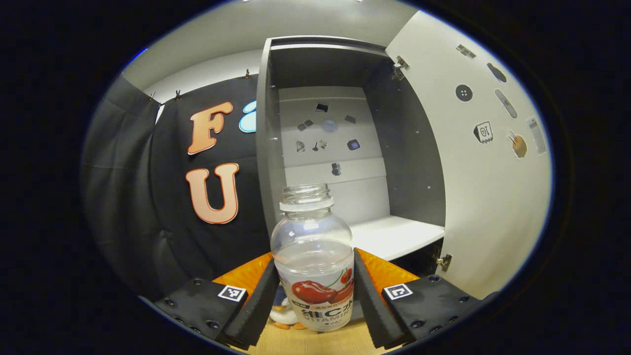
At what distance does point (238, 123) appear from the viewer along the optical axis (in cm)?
71.2

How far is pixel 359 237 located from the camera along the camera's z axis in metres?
0.388

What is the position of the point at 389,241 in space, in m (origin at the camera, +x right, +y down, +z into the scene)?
(0.166, 0.162, 0.321)

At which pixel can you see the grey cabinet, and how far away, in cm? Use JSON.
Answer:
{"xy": [266, 148], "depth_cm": 21.9}

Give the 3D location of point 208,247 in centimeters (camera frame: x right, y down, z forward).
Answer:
(-60.1, 41.8, 64.1)

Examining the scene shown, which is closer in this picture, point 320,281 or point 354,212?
point 320,281

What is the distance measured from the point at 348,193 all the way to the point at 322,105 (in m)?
0.394

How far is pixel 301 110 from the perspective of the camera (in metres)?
0.556

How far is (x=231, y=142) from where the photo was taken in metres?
0.694

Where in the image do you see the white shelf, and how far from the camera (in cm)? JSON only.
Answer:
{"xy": [394, 236], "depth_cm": 34.2}

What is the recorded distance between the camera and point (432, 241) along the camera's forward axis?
266 millimetres

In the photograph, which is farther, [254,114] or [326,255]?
[254,114]

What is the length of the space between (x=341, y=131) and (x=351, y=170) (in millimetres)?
172

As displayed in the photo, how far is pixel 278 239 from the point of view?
0.110 meters

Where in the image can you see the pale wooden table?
(315, 342)

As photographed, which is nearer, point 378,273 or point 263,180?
point 378,273

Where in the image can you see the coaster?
(283,315)

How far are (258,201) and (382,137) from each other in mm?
608

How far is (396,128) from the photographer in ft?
1.465

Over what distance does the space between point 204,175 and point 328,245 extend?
31.50 inches

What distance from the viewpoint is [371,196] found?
0.552 m
